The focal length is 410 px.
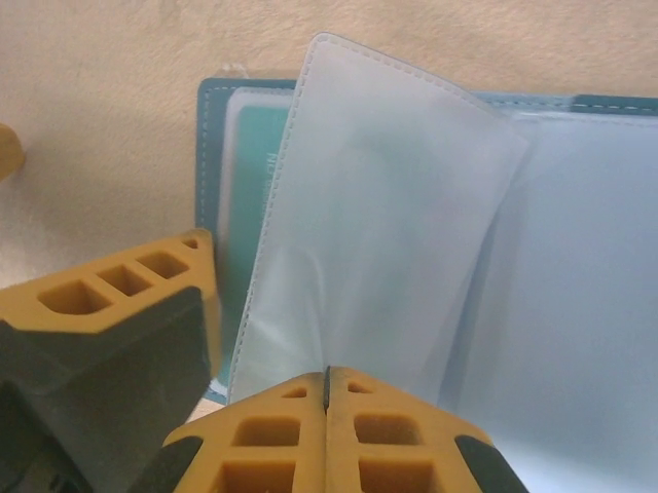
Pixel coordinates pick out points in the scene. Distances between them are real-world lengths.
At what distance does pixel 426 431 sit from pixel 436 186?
0.06m

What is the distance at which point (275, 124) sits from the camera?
115 millimetres

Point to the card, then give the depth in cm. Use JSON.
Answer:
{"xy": [251, 163], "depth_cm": 12.0}

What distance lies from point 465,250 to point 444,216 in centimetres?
1.0

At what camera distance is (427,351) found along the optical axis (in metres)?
0.11

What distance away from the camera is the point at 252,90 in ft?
0.39

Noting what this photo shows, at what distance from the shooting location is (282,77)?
11.9 centimetres

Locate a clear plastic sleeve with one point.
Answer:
(380, 225)

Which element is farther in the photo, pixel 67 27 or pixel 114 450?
pixel 67 27

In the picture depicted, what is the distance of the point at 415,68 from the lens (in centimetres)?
10.0

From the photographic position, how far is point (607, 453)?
0.10 m

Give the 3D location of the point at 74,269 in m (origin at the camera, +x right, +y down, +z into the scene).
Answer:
(-0.053, 0.005, 0.085)

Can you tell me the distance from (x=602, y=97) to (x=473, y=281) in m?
0.05

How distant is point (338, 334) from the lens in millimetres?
108

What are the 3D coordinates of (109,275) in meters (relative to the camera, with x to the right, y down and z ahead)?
(-0.048, 0.007, 0.089)

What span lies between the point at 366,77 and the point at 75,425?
0.10m

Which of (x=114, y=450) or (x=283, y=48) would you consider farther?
(x=283, y=48)

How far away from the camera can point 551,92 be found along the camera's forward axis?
0.316ft

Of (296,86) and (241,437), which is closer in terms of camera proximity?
(241,437)
